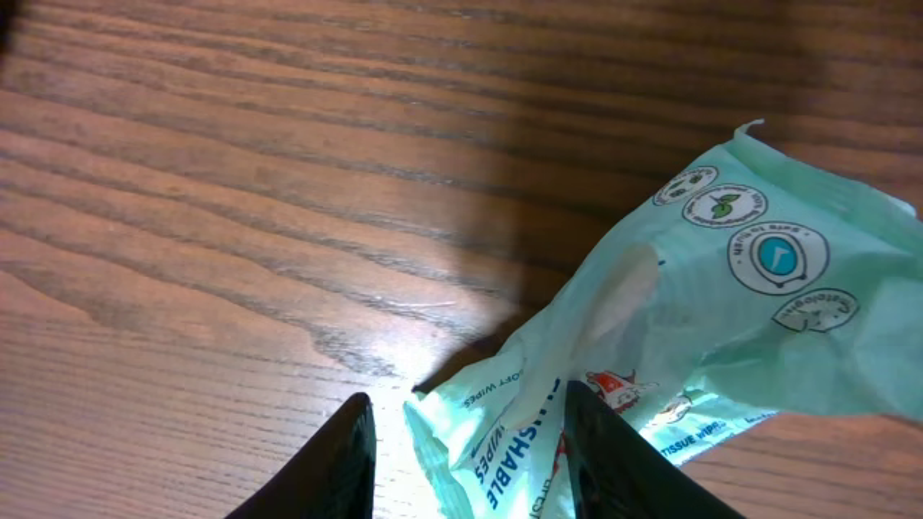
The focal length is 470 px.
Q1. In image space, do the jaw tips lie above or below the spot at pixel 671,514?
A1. In the shot, the jaw tips are above the spot at pixel 671,514.

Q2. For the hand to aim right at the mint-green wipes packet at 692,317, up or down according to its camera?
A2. Needs to go up.

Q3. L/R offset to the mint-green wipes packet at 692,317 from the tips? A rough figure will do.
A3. 5 cm to the right or so.

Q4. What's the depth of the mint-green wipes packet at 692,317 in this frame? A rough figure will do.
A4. The mint-green wipes packet at 692,317 sits about 10 cm away.

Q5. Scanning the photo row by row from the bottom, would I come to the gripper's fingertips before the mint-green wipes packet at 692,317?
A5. Yes.

